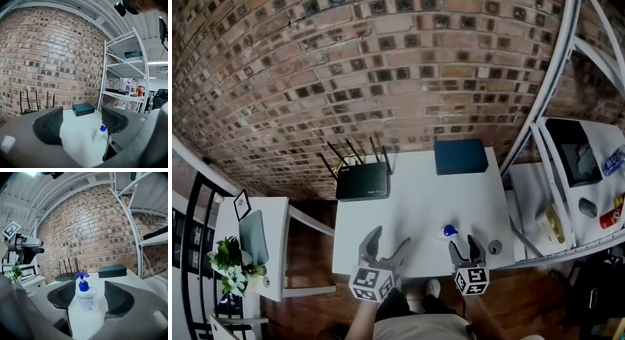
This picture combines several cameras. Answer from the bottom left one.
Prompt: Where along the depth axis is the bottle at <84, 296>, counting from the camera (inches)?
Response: 4.5

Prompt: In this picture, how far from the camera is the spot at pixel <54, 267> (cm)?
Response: 90.2

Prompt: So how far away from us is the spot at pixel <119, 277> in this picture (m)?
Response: 0.313

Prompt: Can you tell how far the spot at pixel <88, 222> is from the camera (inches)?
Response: 22.3

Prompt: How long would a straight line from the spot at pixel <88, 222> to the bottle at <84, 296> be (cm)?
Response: 71.2

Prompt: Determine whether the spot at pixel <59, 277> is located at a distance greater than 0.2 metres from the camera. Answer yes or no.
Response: Yes.

